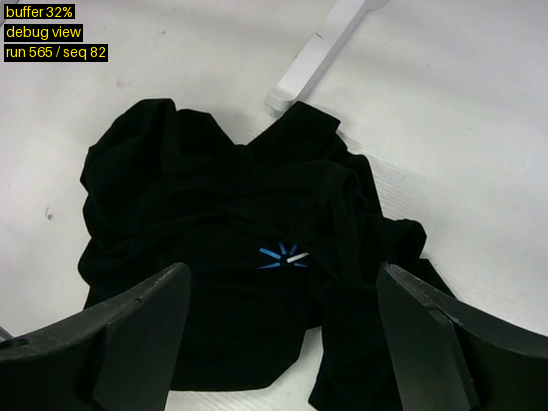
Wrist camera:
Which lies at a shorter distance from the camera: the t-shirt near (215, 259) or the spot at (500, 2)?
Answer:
t-shirt near (215, 259)
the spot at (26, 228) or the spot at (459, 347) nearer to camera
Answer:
spot at (459, 347)
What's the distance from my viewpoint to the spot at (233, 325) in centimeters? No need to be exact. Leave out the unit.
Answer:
35
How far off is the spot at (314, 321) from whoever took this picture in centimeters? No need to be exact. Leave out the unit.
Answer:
35
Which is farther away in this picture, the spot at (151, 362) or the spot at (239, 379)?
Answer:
spot at (239, 379)
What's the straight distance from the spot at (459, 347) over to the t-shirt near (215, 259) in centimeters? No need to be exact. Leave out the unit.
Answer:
29
